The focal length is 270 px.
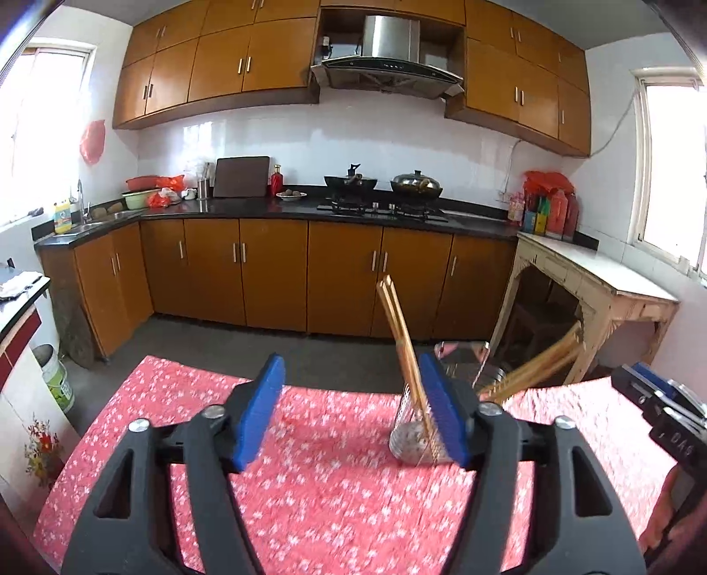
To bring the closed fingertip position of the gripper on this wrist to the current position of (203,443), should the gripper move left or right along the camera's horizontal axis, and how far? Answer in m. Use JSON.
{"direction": "left", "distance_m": 0.042}

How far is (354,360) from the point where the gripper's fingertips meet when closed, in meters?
1.402

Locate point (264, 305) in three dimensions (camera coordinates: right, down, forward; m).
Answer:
(-0.515, 0.108, 1.539)

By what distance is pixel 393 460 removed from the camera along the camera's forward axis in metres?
0.332

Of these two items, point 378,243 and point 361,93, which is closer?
point 378,243

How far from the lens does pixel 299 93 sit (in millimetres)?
1311

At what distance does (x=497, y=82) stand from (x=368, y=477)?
6.346 ft

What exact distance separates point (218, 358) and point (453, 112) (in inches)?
81.99

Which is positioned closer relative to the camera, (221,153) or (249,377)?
(249,377)

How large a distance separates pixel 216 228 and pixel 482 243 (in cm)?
146.3

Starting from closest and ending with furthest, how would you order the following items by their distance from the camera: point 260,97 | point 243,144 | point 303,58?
point 303,58, point 260,97, point 243,144

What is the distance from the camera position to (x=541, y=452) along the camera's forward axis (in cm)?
5.7

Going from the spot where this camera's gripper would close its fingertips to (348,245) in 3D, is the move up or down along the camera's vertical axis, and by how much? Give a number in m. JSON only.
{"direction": "up", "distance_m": 0.248}

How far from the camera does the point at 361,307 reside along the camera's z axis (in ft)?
5.048

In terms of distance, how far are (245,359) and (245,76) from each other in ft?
5.442

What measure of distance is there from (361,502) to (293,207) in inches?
55.58

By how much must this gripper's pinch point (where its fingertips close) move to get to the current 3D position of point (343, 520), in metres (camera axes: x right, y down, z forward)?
(-0.012, 0.247, 0.110)

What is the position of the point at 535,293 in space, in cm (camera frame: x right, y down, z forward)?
(116.8, 3.6, 146.6)

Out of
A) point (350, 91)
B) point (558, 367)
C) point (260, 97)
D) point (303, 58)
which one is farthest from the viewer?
point (350, 91)

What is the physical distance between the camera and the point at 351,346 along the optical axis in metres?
1.602

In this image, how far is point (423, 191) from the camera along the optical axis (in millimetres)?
1447

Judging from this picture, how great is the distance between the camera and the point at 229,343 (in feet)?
4.883

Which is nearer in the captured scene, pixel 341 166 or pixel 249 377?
pixel 249 377

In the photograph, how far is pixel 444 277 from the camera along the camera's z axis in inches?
57.23

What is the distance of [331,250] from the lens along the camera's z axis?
1399 millimetres

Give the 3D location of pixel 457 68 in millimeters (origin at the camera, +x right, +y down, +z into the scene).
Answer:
(673, -1413, 1239)

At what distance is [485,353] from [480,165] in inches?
72.92
